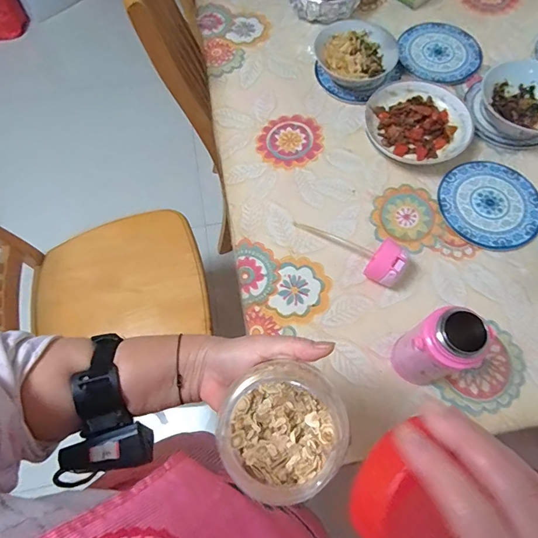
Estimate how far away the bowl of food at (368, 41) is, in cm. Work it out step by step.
Endpoints: (314, 53), (398, 53)
Physical size ≈ 15.9 cm
Apparent size = 398 - 314 = 84 px
Focal length ≈ 390 px
Distance from the camera = focal length * physical size / apparent size = 390 * 15.9 / 84 = 73.8 cm
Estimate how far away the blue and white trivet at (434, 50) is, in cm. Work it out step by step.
Endpoints: (399, 54), (482, 54)
Physical size ≈ 16.7 cm
Apparent size = 482 - 399 = 83 px
Distance from the camera = focal length * physical size / apparent size = 390 * 16.7 / 83 = 78.5 cm
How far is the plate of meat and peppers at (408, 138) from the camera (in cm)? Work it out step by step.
Endpoints: (364, 123), (472, 123)
Physical size ≈ 19.2 cm
Apparent size = 472 - 364 = 108 px
Distance from the camera = focal length * physical size / apparent size = 390 * 19.2 / 108 = 69.3 cm
